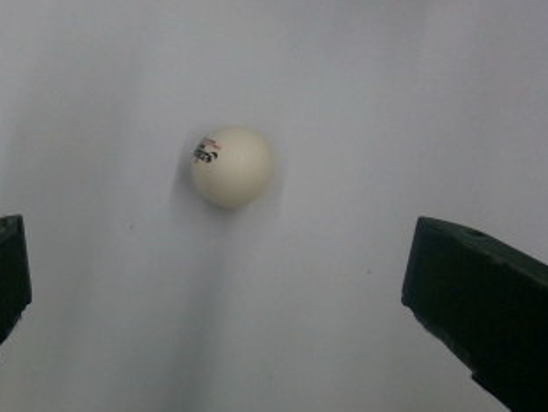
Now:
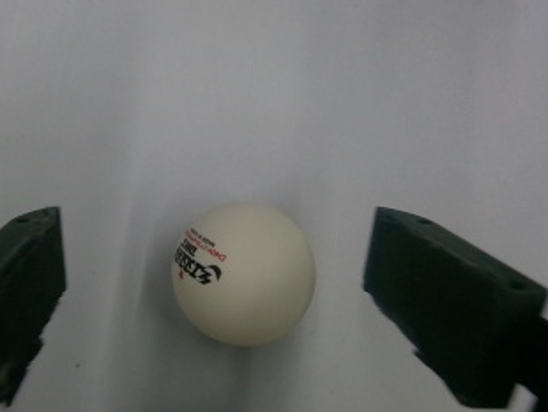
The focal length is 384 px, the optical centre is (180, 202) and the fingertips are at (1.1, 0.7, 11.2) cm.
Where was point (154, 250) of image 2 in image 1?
[182, 159]
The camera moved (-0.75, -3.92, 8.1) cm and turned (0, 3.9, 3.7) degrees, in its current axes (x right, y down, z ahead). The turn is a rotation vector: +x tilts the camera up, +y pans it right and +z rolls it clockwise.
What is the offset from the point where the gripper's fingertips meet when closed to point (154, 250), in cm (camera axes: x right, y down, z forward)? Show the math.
In image 1: (182, 159)
Lens distortion: small
Corrected for the turn = (182, 159) rotated by (0, -3.9, -3.7) degrees = (153, 160)
Disparity in y = 160 - 250 = -90 px
Pixels from centre = 160 - 202 = -42 px
Depth = (focal length * move down - pixels from centre * move ahead) / disparity = (384 * (-3.92) - (-42) * 8.1) / (-90) = (-1505.28 - (-340.2)) / (-90) = -1165.08 / (-90) = 12.9 cm
Right of the camera = (x - centre x) * depth / focal length = (154 - 180) * 12.9 / 384 = -0.9 cm
Down from the camera = (y - centre y) * depth / focal length = (250 - 202) * 12.9 / 384 = 1.6 cm
Offset = (right, down, depth) - fingertips = (-0.9, 1.6, 12.9) - (1.1, 0.7, 11.2) = (-2.0, 0.9, 1.7) cm
Would closing now pinch that exact spot? maybe
